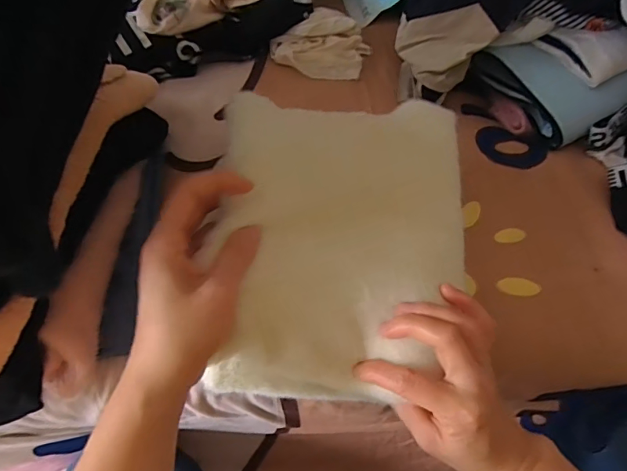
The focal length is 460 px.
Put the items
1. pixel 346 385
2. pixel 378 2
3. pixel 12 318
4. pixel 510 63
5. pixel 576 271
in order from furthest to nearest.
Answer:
1. pixel 378 2
2. pixel 510 63
3. pixel 576 271
4. pixel 346 385
5. pixel 12 318

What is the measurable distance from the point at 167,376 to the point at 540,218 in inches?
15.30

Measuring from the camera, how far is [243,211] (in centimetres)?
33.9

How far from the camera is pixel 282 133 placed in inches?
15.03

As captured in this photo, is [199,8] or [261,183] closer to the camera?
[261,183]

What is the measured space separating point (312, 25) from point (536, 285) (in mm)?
427

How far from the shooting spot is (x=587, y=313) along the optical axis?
17.03 inches

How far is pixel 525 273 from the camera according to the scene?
17.70 inches

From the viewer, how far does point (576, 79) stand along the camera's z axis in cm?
52.2

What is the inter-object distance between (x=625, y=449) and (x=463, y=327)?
259 mm

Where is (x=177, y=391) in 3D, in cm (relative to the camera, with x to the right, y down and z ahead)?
(-8.2, 9.4, 27.9)

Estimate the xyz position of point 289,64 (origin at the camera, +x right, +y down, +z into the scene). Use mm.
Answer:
(-31, -216, 585)

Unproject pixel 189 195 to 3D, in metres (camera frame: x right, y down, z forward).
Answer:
(-0.078, -0.025, 0.292)

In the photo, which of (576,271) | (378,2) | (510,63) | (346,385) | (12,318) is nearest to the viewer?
(12,318)

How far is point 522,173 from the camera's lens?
50.8cm

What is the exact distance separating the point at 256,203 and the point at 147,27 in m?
0.338

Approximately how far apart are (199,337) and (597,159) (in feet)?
1.583

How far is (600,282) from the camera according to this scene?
0.440 m

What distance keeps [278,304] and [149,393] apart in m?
0.104

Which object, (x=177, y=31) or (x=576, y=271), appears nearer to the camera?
(x=576, y=271)

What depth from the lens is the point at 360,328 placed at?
0.341 m

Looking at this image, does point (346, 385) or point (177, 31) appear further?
point (177, 31)

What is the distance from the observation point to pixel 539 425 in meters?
0.538
